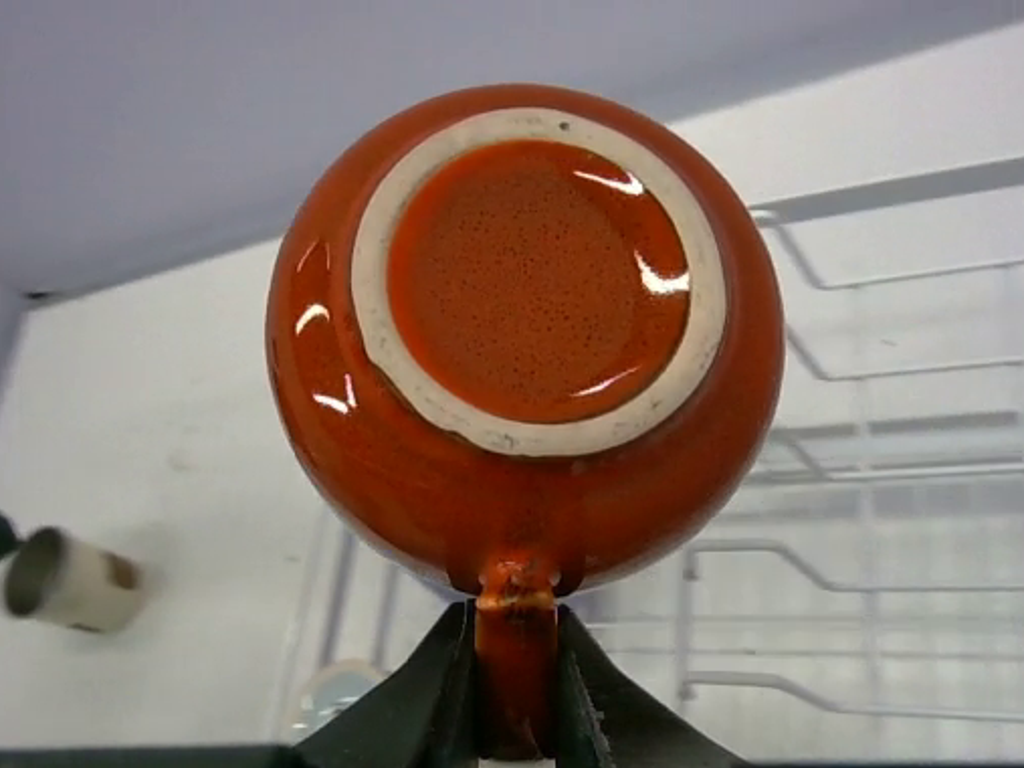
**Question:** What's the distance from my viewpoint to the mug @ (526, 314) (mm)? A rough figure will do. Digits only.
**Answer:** 107

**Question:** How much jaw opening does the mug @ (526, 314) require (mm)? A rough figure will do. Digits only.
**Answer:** 75

